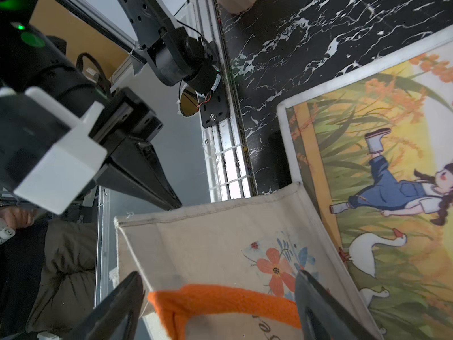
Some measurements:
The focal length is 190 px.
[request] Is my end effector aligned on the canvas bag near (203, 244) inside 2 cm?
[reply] no
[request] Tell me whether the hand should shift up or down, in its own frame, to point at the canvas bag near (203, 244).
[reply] The gripper should go down.
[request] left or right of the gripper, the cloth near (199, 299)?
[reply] Confirmed: left.
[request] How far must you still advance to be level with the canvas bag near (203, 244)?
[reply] That'd be 5.5 cm.
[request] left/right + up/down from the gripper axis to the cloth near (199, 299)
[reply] Move 1.3 cm left and 3.3 cm down.
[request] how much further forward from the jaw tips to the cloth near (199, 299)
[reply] The cloth near (199, 299) is 1.1 cm ahead.
